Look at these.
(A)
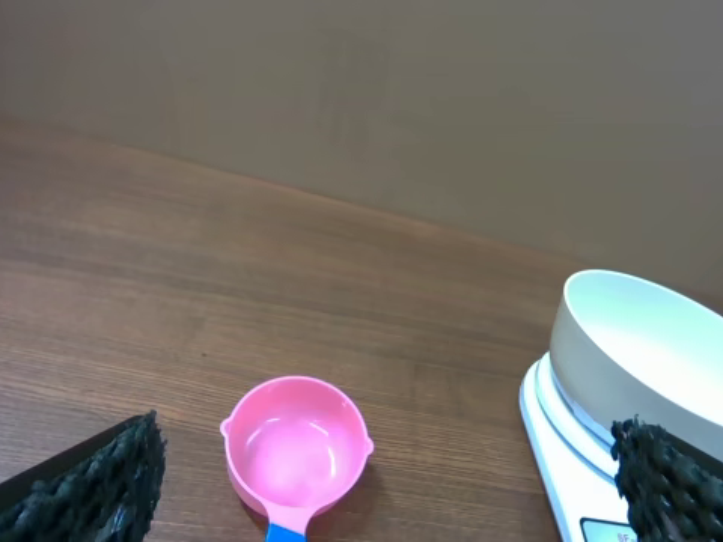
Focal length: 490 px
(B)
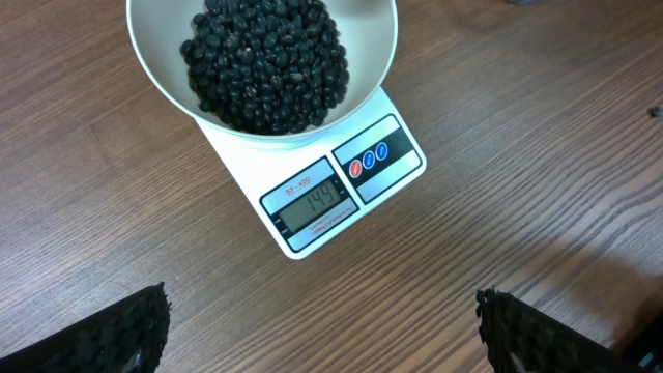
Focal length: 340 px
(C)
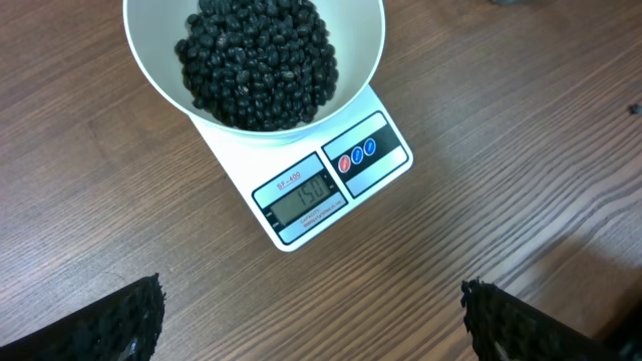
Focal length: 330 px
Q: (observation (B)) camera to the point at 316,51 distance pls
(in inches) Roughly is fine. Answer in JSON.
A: {"result_in": 10}
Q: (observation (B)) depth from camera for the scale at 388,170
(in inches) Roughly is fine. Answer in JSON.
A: {"result_in": 12}
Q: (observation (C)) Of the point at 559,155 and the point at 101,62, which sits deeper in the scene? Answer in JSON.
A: {"result": "point at 559,155"}
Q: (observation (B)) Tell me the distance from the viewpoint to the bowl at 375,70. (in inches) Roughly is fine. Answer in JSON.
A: {"result_in": 9}
